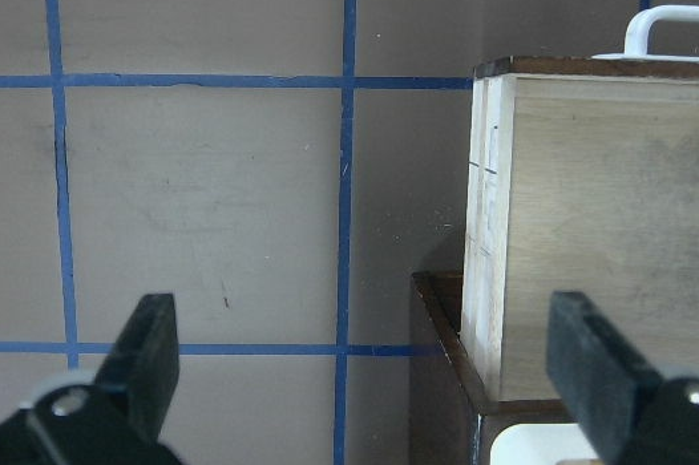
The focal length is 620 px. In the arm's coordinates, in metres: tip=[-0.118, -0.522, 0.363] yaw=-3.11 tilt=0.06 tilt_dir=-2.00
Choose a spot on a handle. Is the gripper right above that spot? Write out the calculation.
Handle: at (642, 23)
Where the gripper would land: (330, 127)
Gap right in the image ≈ 0.180 m
Gap up in the image ≈ 0.076 m
Image right, in the arm's axes = (cos(yaw), sin(yaw)) = (cos(-3.11), sin(-3.11)) = (-1.000, -0.032)
Image up, in the arm's axes = (-sin(yaw), cos(yaw)) = (0.032, -1.000)
Move = gap right * image right + gap up * image up = 0.180 * (-1.000, -0.032) + 0.076 * (0.032, -1.000) = (-0.178, -0.082) m
New position = tip + move = (-0.118, -0.522) + (-0.178, -0.082) = (-0.296, -0.604) m
Length of the move = sqrt((-0.178)^2 + (-0.082)^2) = 0.196 m
Lined up (within 0.02 m)? 0.196 >= 0.02, so no
